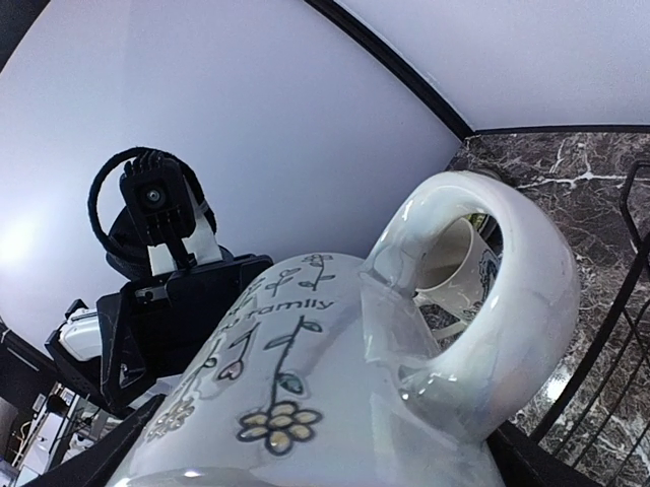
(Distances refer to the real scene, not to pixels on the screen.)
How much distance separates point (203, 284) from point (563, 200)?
45.3cm

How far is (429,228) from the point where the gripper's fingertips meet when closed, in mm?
71

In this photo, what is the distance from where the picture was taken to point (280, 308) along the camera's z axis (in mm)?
87

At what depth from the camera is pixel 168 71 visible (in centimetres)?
57.6

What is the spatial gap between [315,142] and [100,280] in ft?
1.737

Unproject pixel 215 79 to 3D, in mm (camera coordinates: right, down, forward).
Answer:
(-193, -318, 604)

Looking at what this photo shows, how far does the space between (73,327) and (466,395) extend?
480 mm

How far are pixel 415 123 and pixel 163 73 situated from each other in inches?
21.27

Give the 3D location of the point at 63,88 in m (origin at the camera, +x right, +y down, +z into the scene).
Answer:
(-0.507, -0.313, 0.525)

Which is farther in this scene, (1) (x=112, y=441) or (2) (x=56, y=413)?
(2) (x=56, y=413)

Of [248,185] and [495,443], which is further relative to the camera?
[248,185]

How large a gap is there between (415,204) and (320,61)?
25.27 inches

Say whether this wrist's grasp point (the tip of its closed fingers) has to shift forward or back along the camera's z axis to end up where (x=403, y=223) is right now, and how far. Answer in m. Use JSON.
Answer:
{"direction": "forward", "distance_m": 0.024}

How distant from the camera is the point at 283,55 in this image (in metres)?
0.623

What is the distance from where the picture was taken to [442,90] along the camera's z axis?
0.666m

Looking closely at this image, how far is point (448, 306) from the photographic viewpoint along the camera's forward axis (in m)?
0.339

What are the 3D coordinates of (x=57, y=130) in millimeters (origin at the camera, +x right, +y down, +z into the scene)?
(-518, -229, 541)

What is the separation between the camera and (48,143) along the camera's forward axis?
0.541 m

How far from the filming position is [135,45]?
1.792 feet

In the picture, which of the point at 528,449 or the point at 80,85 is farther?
the point at 80,85

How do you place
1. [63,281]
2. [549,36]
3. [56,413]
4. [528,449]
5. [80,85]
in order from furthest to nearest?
[56,413], [63,281], [80,85], [549,36], [528,449]

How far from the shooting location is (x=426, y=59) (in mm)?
603

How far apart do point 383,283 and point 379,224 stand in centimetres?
64.7

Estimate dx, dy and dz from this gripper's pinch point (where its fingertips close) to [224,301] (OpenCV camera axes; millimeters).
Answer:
(-56, -16, 115)

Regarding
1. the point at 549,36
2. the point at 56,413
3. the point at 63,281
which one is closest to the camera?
the point at 549,36

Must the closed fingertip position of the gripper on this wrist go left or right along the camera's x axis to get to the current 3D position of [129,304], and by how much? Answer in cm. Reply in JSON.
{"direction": "left", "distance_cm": 11.3}

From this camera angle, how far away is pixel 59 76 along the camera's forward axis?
516 mm
